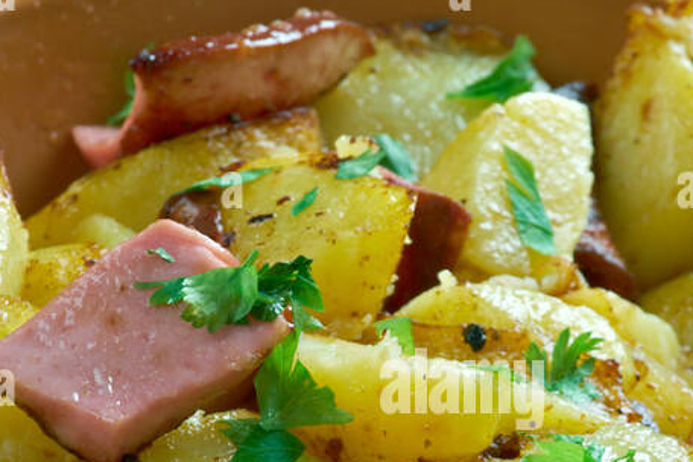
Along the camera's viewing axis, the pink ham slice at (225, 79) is 39.5 cm out.
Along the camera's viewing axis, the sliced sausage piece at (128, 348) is 33.6 cm out.
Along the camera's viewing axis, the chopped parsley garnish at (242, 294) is 34.0 cm out.
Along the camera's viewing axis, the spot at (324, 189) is 36.9 cm out.
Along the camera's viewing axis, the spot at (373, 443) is 34.0 cm out.
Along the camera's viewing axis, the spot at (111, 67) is 41.8 cm out.
